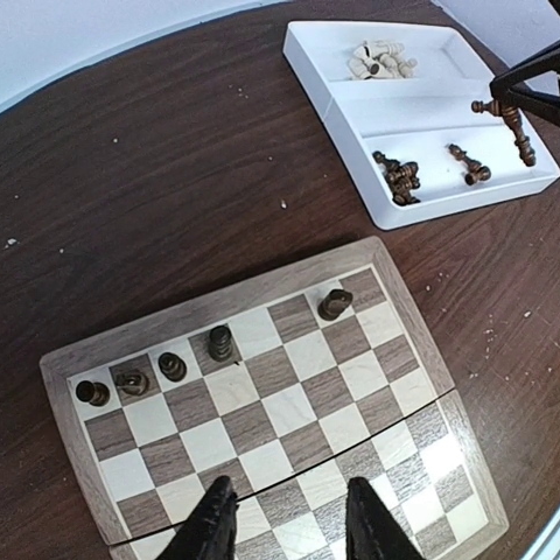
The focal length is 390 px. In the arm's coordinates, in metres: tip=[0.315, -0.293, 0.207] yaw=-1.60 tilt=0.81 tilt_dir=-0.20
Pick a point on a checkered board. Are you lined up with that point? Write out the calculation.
Checkered board: pixel (419, 466)
Going straight down, the gripper lands at: (249, 459)
Offset right in the image: about 0.127 m
Offset up in the image: about -0.009 m
Image right, in the arm's axes = (cos(yaw), sin(yaw)) = (cos(-1.60), sin(-1.60)) = (-0.029, -1.000)
Image up, in the arm's axes = (-sin(yaw), cos(yaw)) = (1.000, -0.029)
Move = offset right * image right + offset up * image up = 0.127 * (-0.029, -1.000) + (-0.009) * (1.000, -0.029) = (-0.013, -0.127) m
New position = tip + move = (0.315, -0.293) + (-0.013, -0.127) = (0.302, -0.420) m
Distance to move = sqrt((-0.013)^2 + (-0.127)^2) = 0.128 m
Lined up (within 0.02 m)? 0.128 >= 0.02, so no
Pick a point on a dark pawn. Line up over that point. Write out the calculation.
Dark pawn: pixel (338, 300)
Going straight down, the gripper lands at: (249, 459)
Offset right in the image: about 0.054 m
Offset up in the image: about 0.106 m
Image right, in the arm's axes = (cos(yaw), sin(yaw)) = (cos(-1.60), sin(-1.60)) = (-0.029, -1.000)
Image up, in the arm's axes = (-sin(yaw), cos(yaw)) = (1.000, -0.029)
Move = offset right * image right + offset up * image up = 0.054 * (-0.029, -1.000) + 0.106 * (1.000, -0.029) = (0.104, -0.057) m
New position = tip + move = (0.315, -0.293) + (0.104, -0.057) = (0.419, -0.350) m
Distance to move = sqrt(0.104^2 + (-0.057)^2) = 0.119 m
Lined up to begin with (within 0.02 m)? 0.119 >= 0.02, so no
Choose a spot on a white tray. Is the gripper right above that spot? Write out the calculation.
White tray: pixel (408, 119)
Going straight down, the gripper lands at: (249, 459)
Offset right in the image: about 0.167 m
Offset up in the image: about 0.350 m
Image right, in the arm's axes = (cos(yaw), sin(yaw)) = (cos(-1.60), sin(-1.60)) = (-0.029, -1.000)
Image up, in the arm's axes = (-sin(yaw), cos(yaw)) = (1.000, -0.029)
Move = offset right * image right + offset up * image up = 0.167 * (-0.029, -1.000) + 0.350 * (1.000, -0.029) = (0.345, -0.177) m
New position = tip + move = (0.315, -0.293) + (0.345, -0.177) = (0.660, -0.470) m
Distance to move = sqrt(0.345^2 + (-0.177)^2) = 0.388 m
Lined up (within 0.02 m)? 0.388 >= 0.02, so no
